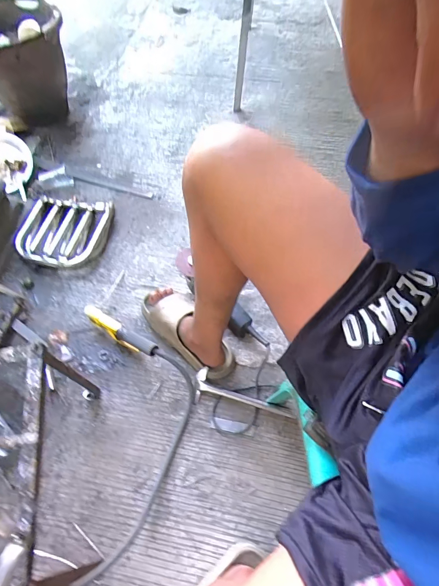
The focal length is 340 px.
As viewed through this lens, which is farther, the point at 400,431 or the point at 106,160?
the point at 106,160

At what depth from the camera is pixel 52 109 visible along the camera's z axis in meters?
1.368

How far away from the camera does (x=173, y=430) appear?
75.4 centimetres

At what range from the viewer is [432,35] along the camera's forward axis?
0.286 feet

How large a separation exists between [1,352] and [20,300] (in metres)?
0.388

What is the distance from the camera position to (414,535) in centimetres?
23.3

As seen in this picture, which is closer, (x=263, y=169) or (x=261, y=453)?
(x=263, y=169)

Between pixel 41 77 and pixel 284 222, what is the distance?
124.9 cm

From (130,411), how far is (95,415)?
8.6 centimetres

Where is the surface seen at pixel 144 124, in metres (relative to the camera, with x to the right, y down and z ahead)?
(-0.290, -0.628, 1.340)

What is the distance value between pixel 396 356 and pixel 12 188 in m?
1.230

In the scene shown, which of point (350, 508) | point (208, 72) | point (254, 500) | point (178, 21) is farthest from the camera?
point (178, 21)

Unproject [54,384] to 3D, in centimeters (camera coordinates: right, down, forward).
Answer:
(-41.6, 23.2, 80.1)

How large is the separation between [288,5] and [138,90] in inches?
34.76

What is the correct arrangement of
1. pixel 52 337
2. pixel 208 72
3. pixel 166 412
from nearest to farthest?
pixel 166 412, pixel 52 337, pixel 208 72

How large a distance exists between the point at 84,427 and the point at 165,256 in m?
0.520

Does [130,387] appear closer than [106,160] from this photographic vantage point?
Yes

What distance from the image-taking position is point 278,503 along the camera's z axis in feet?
2.243

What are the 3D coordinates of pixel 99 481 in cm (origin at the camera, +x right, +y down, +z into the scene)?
(-26.9, 42.3, 69.7)

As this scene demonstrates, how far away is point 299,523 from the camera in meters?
0.344

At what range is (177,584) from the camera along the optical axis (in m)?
0.600

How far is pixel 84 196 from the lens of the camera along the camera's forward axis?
3.829 ft

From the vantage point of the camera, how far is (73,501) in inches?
26.46
